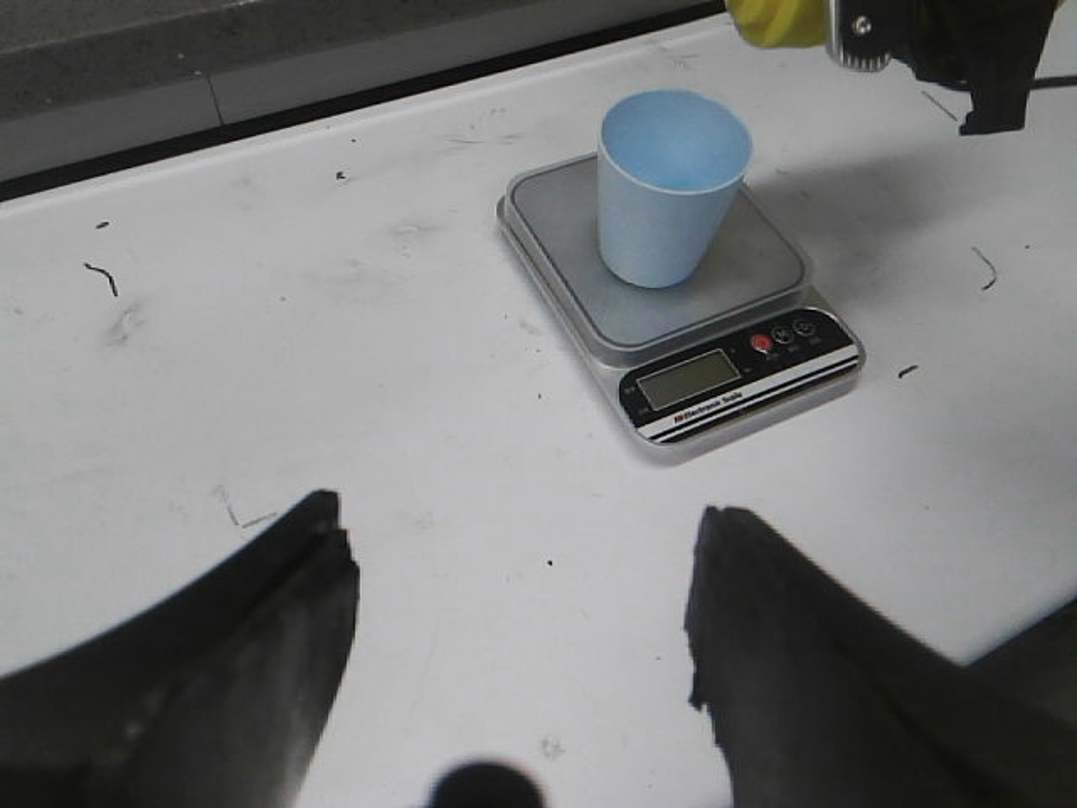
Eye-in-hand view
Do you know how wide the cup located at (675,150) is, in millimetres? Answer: 68
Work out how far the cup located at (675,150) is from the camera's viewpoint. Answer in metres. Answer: 0.443
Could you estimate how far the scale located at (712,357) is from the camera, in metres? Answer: 0.448
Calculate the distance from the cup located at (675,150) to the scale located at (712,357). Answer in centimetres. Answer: 11.3
